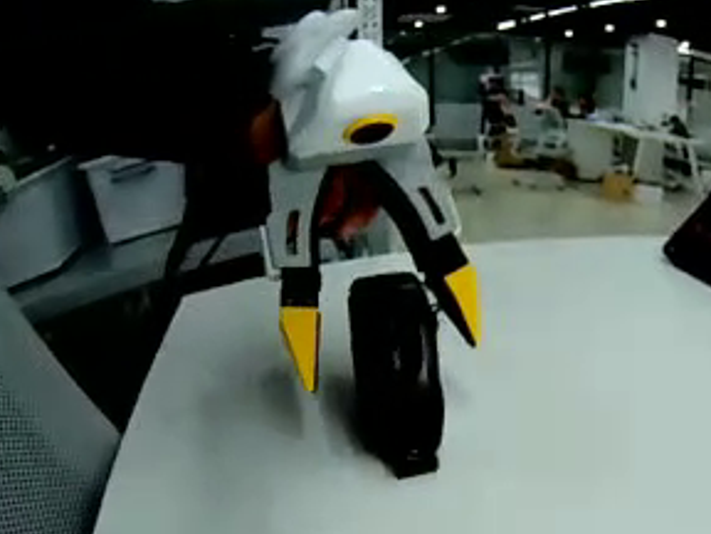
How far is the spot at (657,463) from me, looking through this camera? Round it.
Somewhere near 23 centimeters.
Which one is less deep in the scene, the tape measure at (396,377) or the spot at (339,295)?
Going with the tape measure at (396,377).
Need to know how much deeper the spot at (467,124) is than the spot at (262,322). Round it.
My estimate is 391 centimeters.
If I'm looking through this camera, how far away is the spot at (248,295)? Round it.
It's roughly 54 centimeters from the lens.
